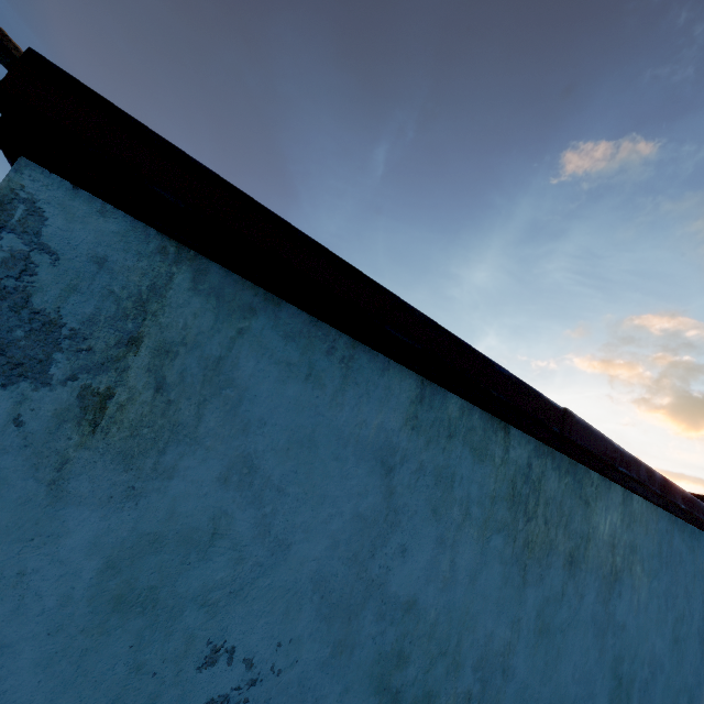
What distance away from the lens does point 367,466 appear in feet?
5.32

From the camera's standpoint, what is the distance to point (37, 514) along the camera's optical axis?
1009 mm

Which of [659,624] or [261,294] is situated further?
[659,624]

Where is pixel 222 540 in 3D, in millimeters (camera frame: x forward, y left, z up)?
(1271, 467, -681)

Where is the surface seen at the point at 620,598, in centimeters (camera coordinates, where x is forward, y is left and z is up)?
(290, -221, -203)

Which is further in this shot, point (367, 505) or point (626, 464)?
point (626, 464)

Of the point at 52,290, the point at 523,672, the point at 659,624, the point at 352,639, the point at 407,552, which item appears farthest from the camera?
the point at 659,624

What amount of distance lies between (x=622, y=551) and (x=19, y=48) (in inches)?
182

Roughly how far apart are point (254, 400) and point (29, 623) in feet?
2.84

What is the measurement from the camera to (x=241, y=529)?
1309 millimetres

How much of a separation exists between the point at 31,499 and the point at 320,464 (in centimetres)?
92

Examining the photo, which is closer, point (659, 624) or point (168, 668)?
point (168, 668)

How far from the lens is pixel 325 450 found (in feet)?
4.94

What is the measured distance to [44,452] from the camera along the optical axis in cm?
102

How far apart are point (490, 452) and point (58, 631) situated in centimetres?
199

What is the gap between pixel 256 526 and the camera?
134 cm

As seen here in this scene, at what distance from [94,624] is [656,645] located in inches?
180

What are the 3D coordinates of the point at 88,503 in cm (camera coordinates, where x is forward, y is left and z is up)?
(107, 80, -46)

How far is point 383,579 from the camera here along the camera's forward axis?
1640 mm

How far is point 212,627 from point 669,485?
409 cm

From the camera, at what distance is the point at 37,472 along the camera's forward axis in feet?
3.32

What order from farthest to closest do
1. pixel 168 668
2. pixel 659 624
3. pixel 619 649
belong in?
pixel 659 624
pixel 619 649
pixel 168 668

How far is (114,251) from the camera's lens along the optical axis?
1135 mm
